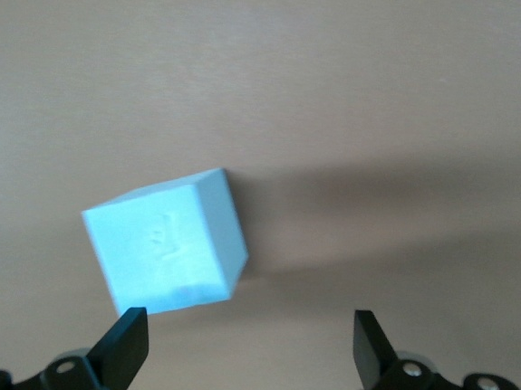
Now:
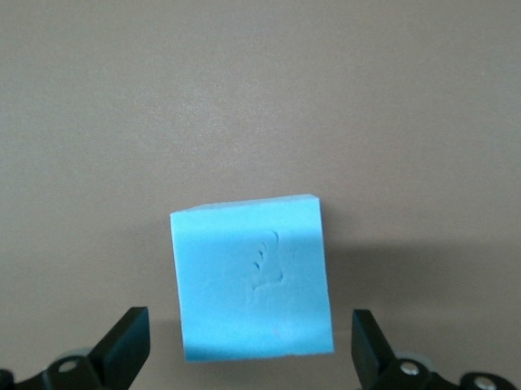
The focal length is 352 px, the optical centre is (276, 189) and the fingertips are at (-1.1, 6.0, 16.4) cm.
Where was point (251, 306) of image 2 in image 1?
[159, 273]
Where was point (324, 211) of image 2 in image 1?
[235, 179]
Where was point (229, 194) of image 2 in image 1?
[157, 176]
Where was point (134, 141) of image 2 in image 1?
[70, 143]
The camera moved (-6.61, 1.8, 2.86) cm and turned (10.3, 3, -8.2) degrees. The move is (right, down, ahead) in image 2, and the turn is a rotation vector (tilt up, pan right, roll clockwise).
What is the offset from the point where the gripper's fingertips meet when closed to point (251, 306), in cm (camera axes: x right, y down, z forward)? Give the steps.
In image 1: (159, 273)
Lens distortion: small
Corrected for the turn = (159, 273) rotated by (-10.3, -3, 8.2) degrees = (114, 325)
Disparity in x = 114 - 251 = -137 px
Pixels from centre = 114 - 276 = -162 px
Depth = (focal length * move right - pixels from centre * move ahead) / disparity = (352 * (-6.61) - (-162) * 2.86) / (-137) = (-2326.72 - (-463.32)) / (-137) = -1863.4 / (-137) = 13.6 cm
Right of the camera = (x - centre x) * depth / focal length = (251 - 276) * 13.6 / 352 = -1.0 cm
Down from the camera = (y - centre y) * depth / focal length = (306 - 189) * 13.6 / 352 = 4.5 cm
Offset = (right, down, depth) - fingertips = (-1.0, 4.5, 13.6) - (-1.1, 6.0, 16.4) = (0.1, -1.5, -2.8) cm
Between the fingers? maybe
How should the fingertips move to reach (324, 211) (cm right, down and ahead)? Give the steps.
In image 1: (235, 179)
Lens distortion: small
Corrected for the turn = (235, 179) rotated by (-10.3, -3, 8.2) degrees = (213, 235)
Disparity in x = 213 - 324 = -111 px
Pixels from centre = 213 - 276 = -63 px
Depth = (focal length * move right - pixels from centre * move ahead) / disparity = (352 * (-6.61) - (-63) * 2.86) / (-111) = (-2326.72 - (-180.18)) / (-111) = -2146.54 / (-111) = 19.3 cm
Right of the camera = (x - centre x) * depth / focal length = (324 - 276) * 19.3 / 352 = 2.6 cm
Down from the camera = (y - centre y) * depth / focal length = (211 - 189) * 19.3 / 352 = 1.2 cm
Offset = (right, down, depth) - fingertips = (2.6, 1.2, 19.3) - (-1.1, 6.0, 16.4) = (3.7, -4.8, 2.9) cm
Between the fingers? no
